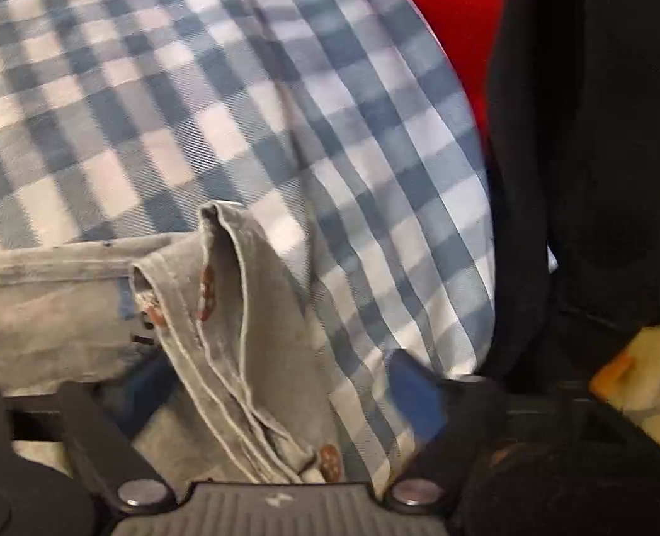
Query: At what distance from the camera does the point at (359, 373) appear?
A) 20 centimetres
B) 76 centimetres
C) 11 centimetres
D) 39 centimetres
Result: A
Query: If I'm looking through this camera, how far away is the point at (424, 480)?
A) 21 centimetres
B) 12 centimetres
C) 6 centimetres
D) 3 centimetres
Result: C
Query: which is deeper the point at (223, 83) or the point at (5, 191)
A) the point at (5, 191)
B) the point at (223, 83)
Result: B
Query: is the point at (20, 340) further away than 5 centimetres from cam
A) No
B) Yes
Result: B
